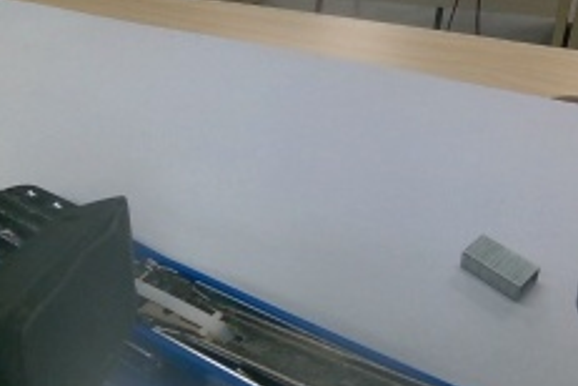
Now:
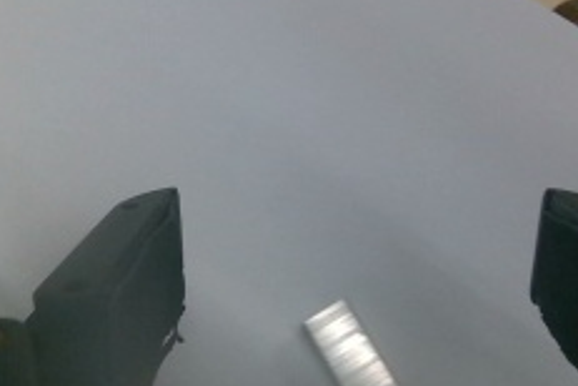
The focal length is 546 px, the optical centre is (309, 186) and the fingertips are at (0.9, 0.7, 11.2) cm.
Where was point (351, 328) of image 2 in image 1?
[496, 241]
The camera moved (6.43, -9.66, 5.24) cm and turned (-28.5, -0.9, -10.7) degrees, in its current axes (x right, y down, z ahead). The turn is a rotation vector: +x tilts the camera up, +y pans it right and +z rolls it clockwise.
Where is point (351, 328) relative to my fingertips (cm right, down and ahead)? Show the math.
In image 1: (496, 241)
Lens distortion: small
Without the rotation = (496, 241) rotated by (28.5, 0.9, 10.7) degrees = (530, -3)
Disparity in y = -3 − 328 = -331 px
Pixels from centre = -3 − 186 = -189 px
Depth = (focal length × move down − pixels from centre × move ahead) ÷ disparity = (546 × (-9.66) − (-189) × 5.24) ÷ (-331) = (-5274.36 − (-990.36)) ÷ (-331) = -4284 ÷ (-331) = 12.9 cm
Right of the camera = (x − centre x) × depth ÷ focal length = (351 − 309) × 12.9 ÷ 546 = 1.0 cm
Down from the camera = (y − centre y) × depth ÷ focal length = (328 − 186) × 12.9 ÷ 546 = 3.4 cm
From the fingertips = (right, down, depth) − fingertips = (1.0, 3.4, 12.9) − (0.9, 0.7, 11.2) = (0.1, 2.7, 1.7) cm
Between the fingers? no
